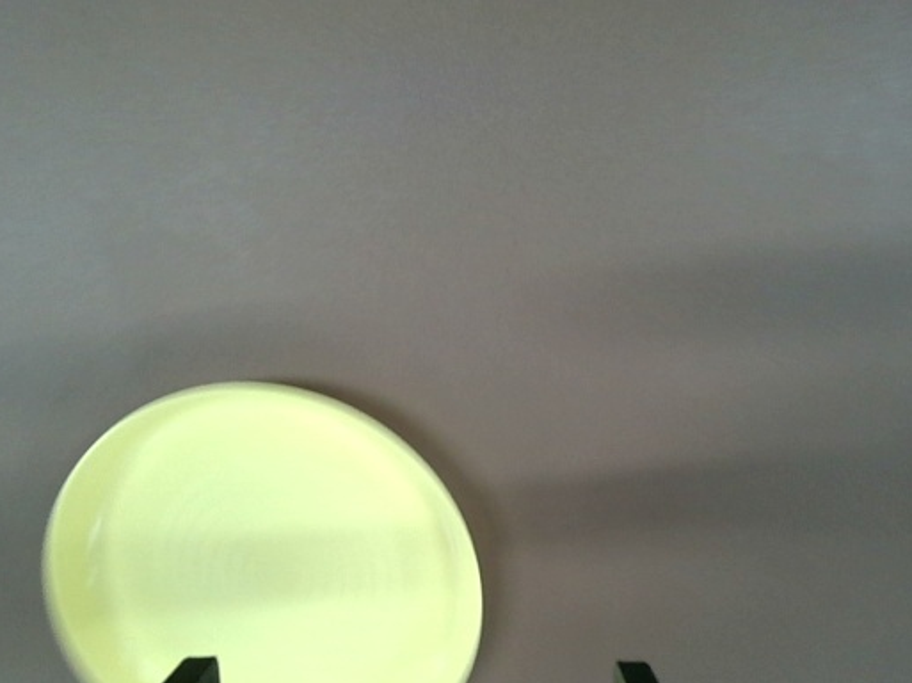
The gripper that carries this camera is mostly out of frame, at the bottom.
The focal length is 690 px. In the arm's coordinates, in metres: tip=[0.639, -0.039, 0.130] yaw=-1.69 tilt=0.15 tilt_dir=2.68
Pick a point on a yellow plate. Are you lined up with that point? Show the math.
Yellow plate: pixel (255, 525)
Going straight down, the gripper lands at: (455, 503)
Gap right in the picture ≈ -0.085 m
Gap up in the picture ≈ -0.013 m
Picture right, in the arm's axes = (cos(yaw), sin(yaw)) = (cos(-1.69), sin(-1.69)) = (-0.119, -0.993)
Picture up, in the arm's axes = (-sin(yaw), cos(yaw)) = (0.993, -0.119)
Move = gap right · picture right + gap up · picture up = -0.085 · (-0.119, -0.993) + (-0.013) · (0.993, -0.119) = (-0.003, 0.086) m
Target = tip + move = (0.639, -0.039) + (-0.003, 0.086) = (0.636, 0.047) m
Length of the move = √((-0.003)² + 0.086²) = 0.086 m
Lined up (within 0.02 m)? 0.086 ≥ 0.02, so no
